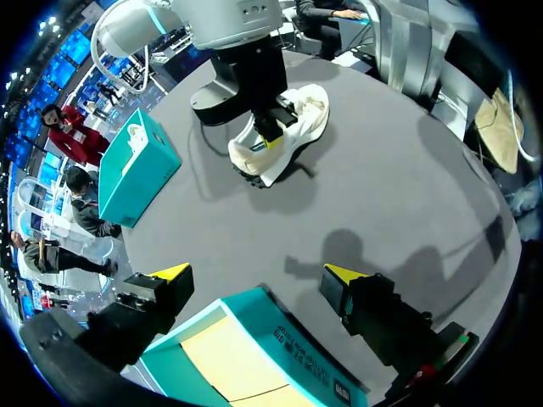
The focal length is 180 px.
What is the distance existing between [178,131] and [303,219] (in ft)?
1.748

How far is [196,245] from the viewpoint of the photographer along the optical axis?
1.281 ft

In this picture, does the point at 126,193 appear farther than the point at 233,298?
Yes

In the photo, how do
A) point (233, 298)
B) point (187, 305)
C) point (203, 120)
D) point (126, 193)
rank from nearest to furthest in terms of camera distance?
point (203, 120), point (233, 298), point (187, 305), point (126, 193)

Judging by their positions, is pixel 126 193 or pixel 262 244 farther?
pixel 126 193

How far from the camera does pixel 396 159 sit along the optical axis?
0.983 feet

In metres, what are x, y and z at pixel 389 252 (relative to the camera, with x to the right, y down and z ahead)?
(0.222, 0.089, 0.259)

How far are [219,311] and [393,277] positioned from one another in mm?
299

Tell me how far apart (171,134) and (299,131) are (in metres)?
0.497

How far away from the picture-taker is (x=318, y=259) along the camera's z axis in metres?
0.301

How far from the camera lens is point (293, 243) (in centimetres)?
32.4

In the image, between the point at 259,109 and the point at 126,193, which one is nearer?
the point at 259,109

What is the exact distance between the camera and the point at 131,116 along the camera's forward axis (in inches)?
20.61

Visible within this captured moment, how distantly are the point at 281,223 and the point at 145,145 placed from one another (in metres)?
0.387

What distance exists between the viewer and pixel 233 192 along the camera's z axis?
0.400m

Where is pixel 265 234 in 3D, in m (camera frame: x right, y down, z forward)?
(-0.001, 0.061, 0.347)

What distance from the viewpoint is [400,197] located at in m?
0.278

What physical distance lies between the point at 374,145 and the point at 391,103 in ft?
0.561

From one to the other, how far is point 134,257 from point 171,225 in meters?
0.217

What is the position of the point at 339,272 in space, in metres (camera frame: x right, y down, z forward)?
(0.041, 0.039, 0.089)

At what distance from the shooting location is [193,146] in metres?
0.501

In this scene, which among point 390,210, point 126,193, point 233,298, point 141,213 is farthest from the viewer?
point 141,213

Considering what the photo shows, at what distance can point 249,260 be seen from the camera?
1.117 ft
